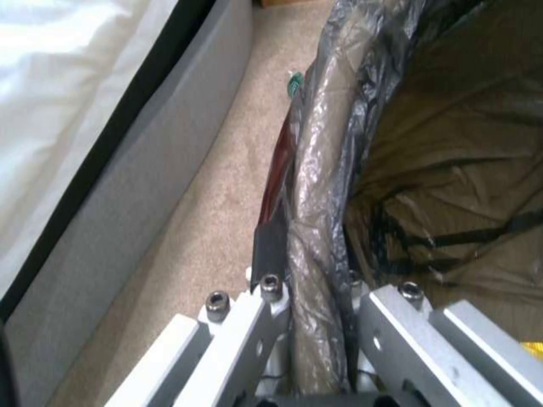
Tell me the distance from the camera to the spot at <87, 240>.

~19 in

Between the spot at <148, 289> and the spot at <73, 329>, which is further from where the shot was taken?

the spot at <148, 289>

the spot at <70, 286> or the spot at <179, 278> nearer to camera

the spot at <70, 286>

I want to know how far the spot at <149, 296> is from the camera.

~23 in

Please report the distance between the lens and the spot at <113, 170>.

~20 in

